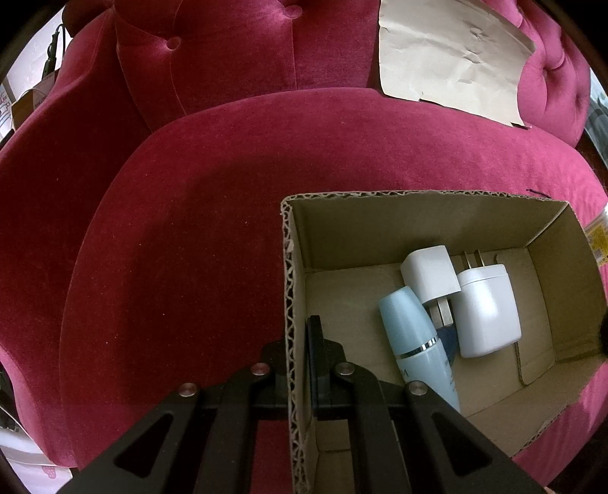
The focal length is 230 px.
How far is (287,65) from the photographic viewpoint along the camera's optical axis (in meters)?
0.252

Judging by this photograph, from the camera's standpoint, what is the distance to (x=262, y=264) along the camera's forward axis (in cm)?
15.3

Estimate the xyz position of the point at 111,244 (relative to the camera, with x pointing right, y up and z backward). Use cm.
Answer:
(-19.4, 1.9, -18.1)

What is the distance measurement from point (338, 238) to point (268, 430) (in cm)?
11.4

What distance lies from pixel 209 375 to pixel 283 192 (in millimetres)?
142

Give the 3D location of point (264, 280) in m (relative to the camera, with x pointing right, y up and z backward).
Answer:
(-0.023, -0.012, -0.148)

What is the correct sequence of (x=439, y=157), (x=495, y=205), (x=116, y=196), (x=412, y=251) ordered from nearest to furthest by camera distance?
(x=495, y=205), (x=412, y=251), (x=439, y=157), (x=116, y=196)

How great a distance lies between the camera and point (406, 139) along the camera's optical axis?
0.198m

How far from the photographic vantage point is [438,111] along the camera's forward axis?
0.224 metres

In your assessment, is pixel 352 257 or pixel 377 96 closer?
pixel 352 257

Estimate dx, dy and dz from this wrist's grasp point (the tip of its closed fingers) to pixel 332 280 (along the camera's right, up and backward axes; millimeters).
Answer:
(19, 24, -11)

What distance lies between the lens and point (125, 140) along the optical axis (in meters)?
0.256

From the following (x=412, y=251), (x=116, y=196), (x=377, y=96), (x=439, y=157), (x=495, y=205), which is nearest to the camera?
(x=495, y=205)

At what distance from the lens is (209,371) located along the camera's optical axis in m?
0.125

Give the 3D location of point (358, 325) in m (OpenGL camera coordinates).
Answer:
(0.033, -0.036, -0.129)

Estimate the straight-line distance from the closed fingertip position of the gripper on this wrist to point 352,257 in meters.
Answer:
0.048

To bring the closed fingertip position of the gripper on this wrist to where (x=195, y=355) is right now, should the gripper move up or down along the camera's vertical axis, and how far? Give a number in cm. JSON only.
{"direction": "down", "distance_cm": 2.4}

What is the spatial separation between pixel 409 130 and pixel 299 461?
280 millimetres

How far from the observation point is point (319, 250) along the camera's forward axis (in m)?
0.122

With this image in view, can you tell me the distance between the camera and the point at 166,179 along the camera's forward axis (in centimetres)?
21.0

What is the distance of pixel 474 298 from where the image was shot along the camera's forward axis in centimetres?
10.4

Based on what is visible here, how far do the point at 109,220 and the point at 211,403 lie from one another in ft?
0.819

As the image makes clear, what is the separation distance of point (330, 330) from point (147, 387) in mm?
134

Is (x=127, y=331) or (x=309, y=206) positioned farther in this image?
(x=127, y=331)

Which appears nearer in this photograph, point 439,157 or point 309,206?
point 309,206

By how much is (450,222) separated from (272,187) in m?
0.135

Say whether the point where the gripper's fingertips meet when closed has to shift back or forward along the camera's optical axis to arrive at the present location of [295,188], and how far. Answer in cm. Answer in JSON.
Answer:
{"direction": "forward", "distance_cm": 4.9}
